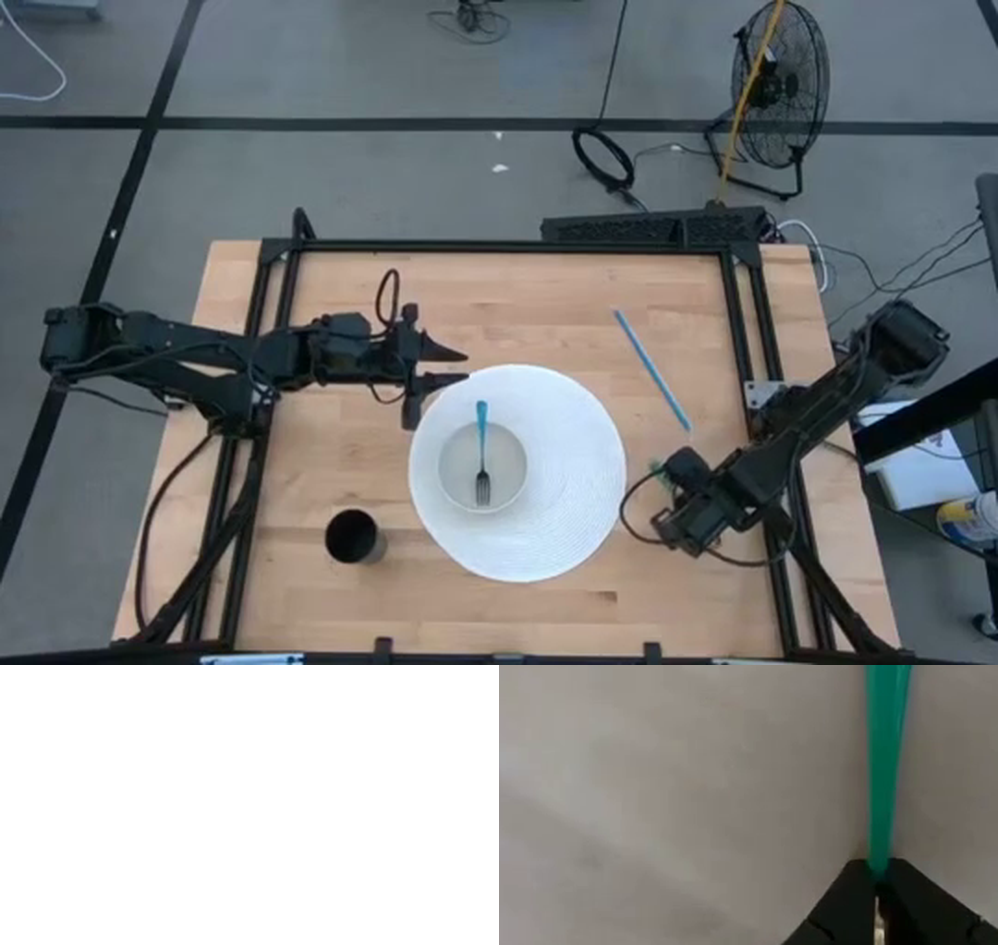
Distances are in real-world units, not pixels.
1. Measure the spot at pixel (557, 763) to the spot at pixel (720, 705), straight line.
Between the spot at pixel (557, 763) and the spot at pixel (720, 705), the distance is 4.1cm.
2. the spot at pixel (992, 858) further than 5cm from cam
yes
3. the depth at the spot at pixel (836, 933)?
Along the camera's viewing axis, the spot at pixel (836, 933) is 6.8cm out.
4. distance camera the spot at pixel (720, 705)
In this image, the depth of the spot at pixel (720, 705) is roughly 10.4cm.
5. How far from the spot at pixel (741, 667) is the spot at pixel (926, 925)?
The direct distance between the spot at pixel (926, 925) and the spot at pixel (741, 667) works out to 6.4cm.
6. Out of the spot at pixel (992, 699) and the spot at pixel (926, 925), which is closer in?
Of the two, the spot at pixel (992, 699) and the spot at pixel (926, 925), the one nearest the camera is the spot at pixel (926, 925).
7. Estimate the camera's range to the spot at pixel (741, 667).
The camera is separated from the spot at pixel (741, 667) by 10.1cm.
